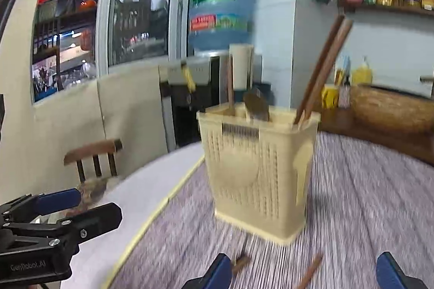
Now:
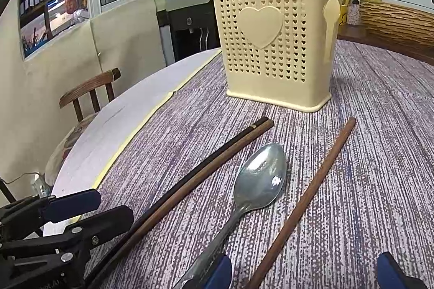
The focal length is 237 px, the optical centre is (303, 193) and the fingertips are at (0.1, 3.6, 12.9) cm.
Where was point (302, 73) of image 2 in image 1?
[277, 211]
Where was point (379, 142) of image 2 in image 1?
[340, 279]
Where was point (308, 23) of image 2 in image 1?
[280, 173]
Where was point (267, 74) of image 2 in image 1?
[248, 206]
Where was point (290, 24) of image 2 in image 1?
[265, 170]
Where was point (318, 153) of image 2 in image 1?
out of view
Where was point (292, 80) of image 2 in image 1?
[268, 215]
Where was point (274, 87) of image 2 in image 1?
[254, 217]
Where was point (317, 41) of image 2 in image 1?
[288, 189]
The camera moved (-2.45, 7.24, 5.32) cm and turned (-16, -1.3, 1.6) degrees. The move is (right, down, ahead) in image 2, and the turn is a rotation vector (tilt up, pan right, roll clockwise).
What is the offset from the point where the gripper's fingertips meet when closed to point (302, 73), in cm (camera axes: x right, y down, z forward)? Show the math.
In image 1: (277, 211)
Lens distortion: too large to triangulate
Depth ~ 22.4 cm
Right of the camera ~ -0.1 cm
Down from the camera ~ -12.5 cm
Offset = (right, down, depth) - fingertips = (-0.1, -12.5, 22.4) - (0.1, 3.6, 12.9) = (-0.2, -16.1, 9.5) cm
Between the fingers? no
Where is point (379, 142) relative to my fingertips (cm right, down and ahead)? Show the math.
In image 1: (340, 279)
Lens distortion: too large to triangulate
Depth ~ 21.8 cm
Right of the camera ~ 7.4 cm
Down from the camera ~ -5.0 cm
Offset = (right, down, depth) - fingertips = (7.4, -5.0, 21.8) - (0.1, 3.6, 12.9) = (7.3, -8.6, 8.9) cm
Between the fingers? no
